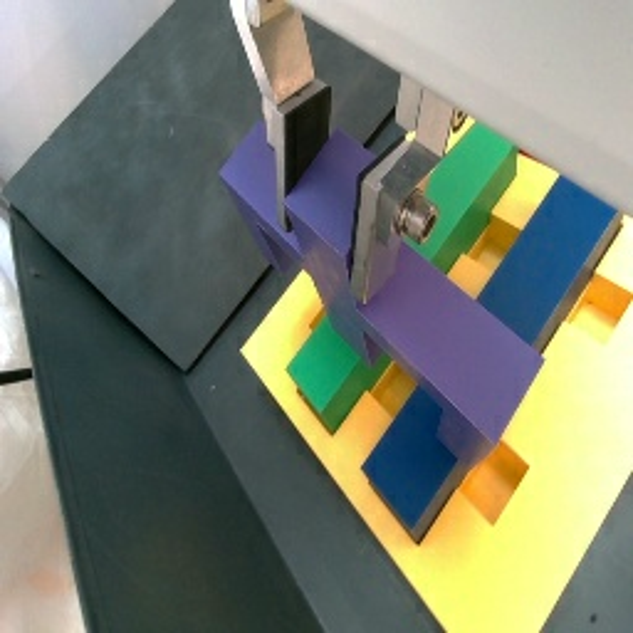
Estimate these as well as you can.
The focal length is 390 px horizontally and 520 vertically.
the spot at (157, 569) camera range: 21.0 cm.
range to the spot at (626, 399): 20.8 cm.
farther item, the spot at (53, 391) vs the spot at (322, 513): The spot at (322, 513).
distance camera to the spot at (260, 520): 31.0 cm.
the spot at (258, 448) depth value: 33.7 cm.
the spot at (565, 347) depth estimate: 22.9 cm.
